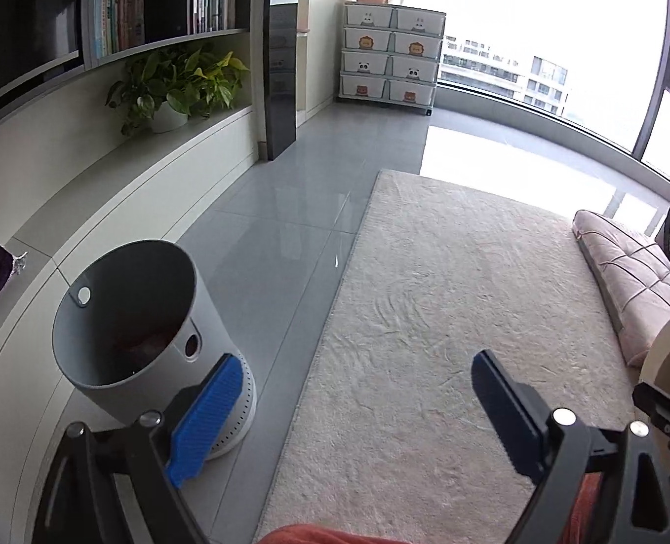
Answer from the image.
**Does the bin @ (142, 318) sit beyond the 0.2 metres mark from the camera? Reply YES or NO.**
YES

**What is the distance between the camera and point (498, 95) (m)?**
1.953 metres

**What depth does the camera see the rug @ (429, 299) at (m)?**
0.667 metres

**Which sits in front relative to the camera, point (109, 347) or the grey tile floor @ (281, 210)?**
point (109, 347)

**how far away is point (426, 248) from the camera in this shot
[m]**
0.793 metres

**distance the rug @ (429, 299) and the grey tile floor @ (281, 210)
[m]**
0.523 metres

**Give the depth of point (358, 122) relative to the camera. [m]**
1.579 metres

